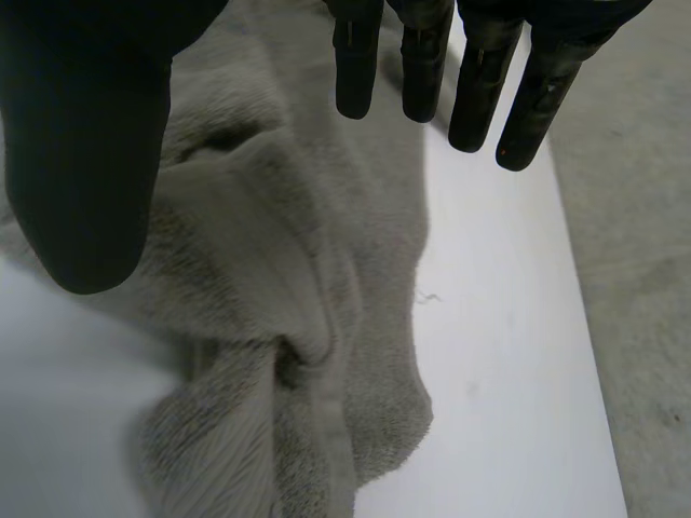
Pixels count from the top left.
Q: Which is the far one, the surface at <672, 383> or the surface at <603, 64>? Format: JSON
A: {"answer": "surface at <603, 64>"}
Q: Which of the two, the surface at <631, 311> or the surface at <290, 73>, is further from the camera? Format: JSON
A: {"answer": "surface at <631, 311>"}
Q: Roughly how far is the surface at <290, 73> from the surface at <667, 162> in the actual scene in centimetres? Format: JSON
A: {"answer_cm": 58.5}
